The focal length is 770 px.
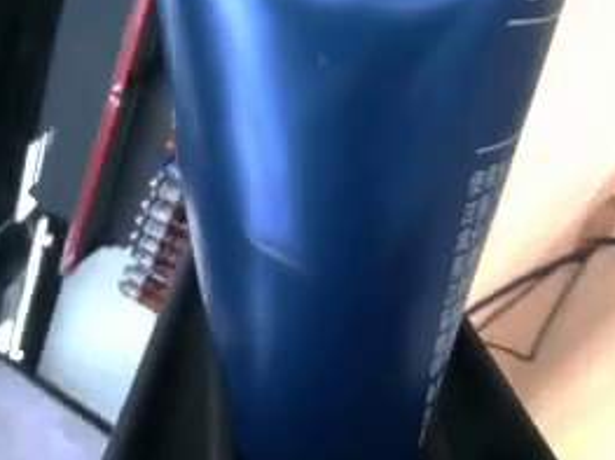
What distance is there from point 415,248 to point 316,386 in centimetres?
1.7

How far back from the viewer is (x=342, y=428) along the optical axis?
0.247ft

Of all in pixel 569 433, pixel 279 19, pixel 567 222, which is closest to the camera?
pixel 279 19

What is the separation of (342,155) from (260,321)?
0.063ft

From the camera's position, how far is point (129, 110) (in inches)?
92.01

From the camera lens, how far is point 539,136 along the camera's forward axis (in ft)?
1.731

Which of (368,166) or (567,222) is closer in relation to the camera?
(368,166)

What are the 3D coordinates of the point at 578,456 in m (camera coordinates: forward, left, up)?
(0.400, -0.139, -0.117)

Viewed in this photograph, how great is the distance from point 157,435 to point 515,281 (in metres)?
0.529

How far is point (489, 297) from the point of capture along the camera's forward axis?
0.599m

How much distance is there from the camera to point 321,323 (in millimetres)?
67

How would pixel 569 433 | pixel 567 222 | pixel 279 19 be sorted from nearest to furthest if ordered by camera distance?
pixel 279 19 → pixel 569 433 → pixel 567 222

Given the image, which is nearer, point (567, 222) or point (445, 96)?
point (445, 96)

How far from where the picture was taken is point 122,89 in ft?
7.388

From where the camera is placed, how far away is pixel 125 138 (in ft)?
7.874

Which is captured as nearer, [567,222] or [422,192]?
[422,192]

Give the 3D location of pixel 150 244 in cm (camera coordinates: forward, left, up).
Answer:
(250.0, 51.7, -4.9)

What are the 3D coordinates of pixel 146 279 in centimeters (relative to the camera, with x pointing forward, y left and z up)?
(255.9, 54.6, -16.8)

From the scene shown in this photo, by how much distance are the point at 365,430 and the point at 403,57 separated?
0.127 feet

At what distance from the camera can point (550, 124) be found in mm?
520

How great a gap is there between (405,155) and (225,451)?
4.1 centimetres

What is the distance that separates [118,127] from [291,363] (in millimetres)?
2372

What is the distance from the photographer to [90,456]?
666 mm
